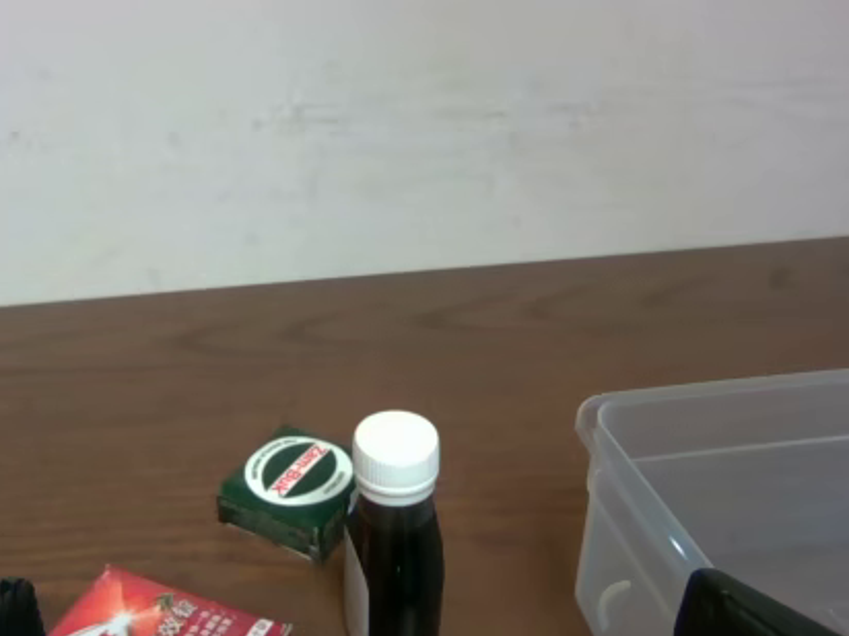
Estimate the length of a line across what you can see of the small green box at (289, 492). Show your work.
Actual size ≈ 6.1 cm
Opposite edges: (270, 538), (314, 436)
Size in pixels = √((314 - 270)² + (538 - 436)²) = 111 px
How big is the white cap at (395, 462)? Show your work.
Actual size ≈ 3.2 cm
Opposite edges: (395, 412), (395, 505)
Size in pixels = 505 - 412 = 93 px
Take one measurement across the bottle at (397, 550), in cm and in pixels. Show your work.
Actual size ≈ 3.6 cm
Opposite edges: (345, 550), (442, 550)
Size in pixels = 442 - 345 = 97 px
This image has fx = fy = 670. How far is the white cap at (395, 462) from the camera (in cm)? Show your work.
Distance from the camera = focal length × actual size / size in pixels = 670 × 3.2 / 93 = 23.1 cm
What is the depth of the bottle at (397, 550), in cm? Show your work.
Distance from the camera = focal length × actual size / size in pixels = 670 × 3.6 / 97 = 24.9 cm
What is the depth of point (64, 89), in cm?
50.5
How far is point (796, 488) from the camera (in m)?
0.287
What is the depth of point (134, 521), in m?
0.358
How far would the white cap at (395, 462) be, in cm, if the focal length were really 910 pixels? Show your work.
Distance from the camera = focal length × actual size / size in pixels = 910 × 3.2 / 93 = 31.3 cm
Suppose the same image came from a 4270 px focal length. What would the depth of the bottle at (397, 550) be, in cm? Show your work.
Distance from the camera = focal length × actual size / size in pixels = 4270 × 3.6 / 97 = 158.5 cm
